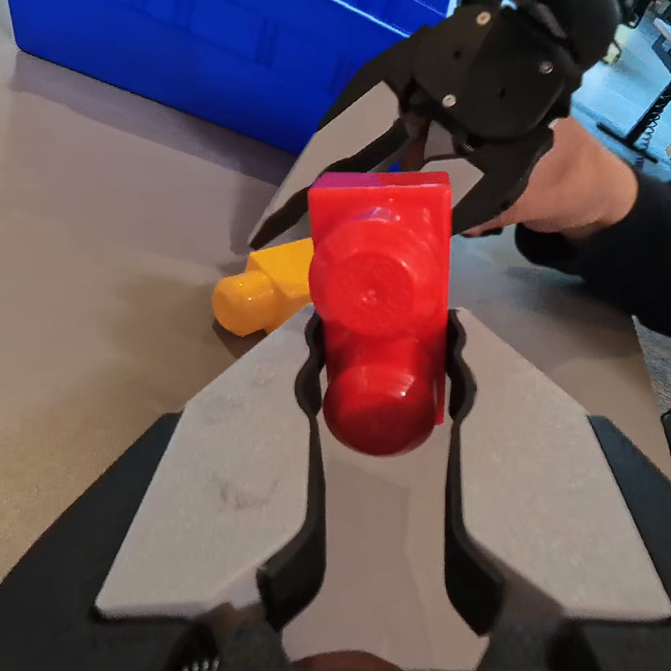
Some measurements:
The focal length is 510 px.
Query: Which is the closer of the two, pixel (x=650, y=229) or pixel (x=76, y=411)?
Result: pixel (x=76, y=411)
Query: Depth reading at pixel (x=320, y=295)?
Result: 104 mm
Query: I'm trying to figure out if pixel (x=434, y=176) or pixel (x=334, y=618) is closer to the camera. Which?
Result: pixel (x=434, y=176)
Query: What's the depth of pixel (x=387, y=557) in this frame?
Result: 200 mm
